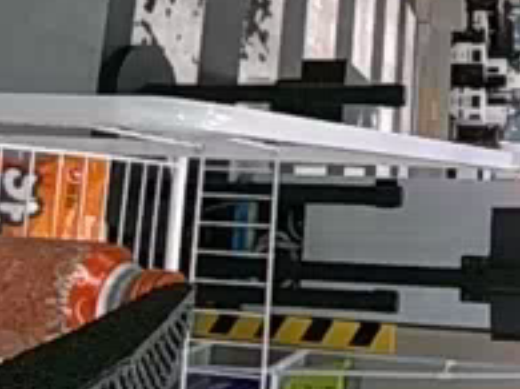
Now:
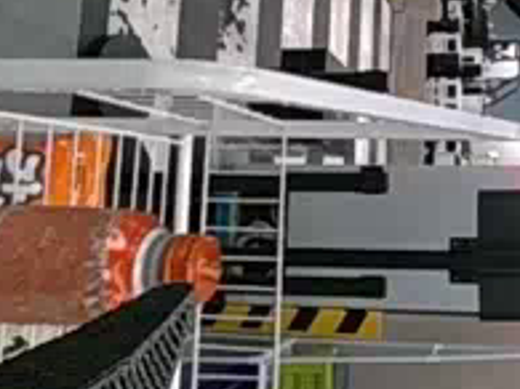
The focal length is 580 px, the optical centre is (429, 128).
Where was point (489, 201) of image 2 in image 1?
[503, 219]
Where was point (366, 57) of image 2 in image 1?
[389, 67]
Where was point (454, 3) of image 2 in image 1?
[480, 14]
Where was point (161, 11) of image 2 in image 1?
[184, 22]
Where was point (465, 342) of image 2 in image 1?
[476, 360]
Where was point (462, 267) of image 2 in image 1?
[473, 285]
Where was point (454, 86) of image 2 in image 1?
[478, 97]
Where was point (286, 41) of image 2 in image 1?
[309, 51]
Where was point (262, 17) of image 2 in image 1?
[285, 27]
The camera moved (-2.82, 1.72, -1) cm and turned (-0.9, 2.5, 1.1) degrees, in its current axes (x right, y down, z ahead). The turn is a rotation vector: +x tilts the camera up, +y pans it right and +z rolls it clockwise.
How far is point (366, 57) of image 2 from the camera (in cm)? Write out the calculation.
Match in image 1: (389, 67)
Lens distortion: small
With the camera's turn undone = (389, 67) rotated by (0.9, -2.5, -1.1) degrees = (362, 59)
Shift in x = 362 − 366 = -4 px, too small to triangulate
Estimated depth ≈ 549.9 cm
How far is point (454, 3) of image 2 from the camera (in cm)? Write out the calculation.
Match in image 1: (480, 14)
Lens distortion: small
With the camera's turn undone = (480, 14) rotated by (0.9, -2.5, -1.1) degrees = (452, 4)
Shift in x = 452 − 454 = -2 px, too small to triangulate
Estimated depth ≈ 880.0 cm
